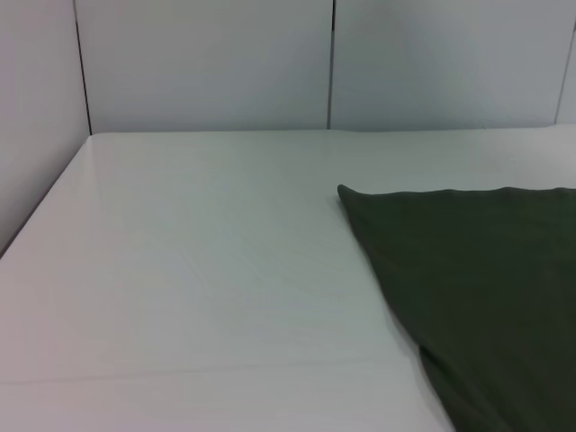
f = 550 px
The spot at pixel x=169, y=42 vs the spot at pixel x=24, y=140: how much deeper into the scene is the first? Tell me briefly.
The spot at pixel x=169, y=42 is farther by 176 millimeters.
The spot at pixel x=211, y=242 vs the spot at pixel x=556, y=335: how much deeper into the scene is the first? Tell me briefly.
The spot at pixel x=211, y=242 is farther by 132 millimeters.
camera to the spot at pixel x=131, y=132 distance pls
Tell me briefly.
Its depth is about 900 millimeters.
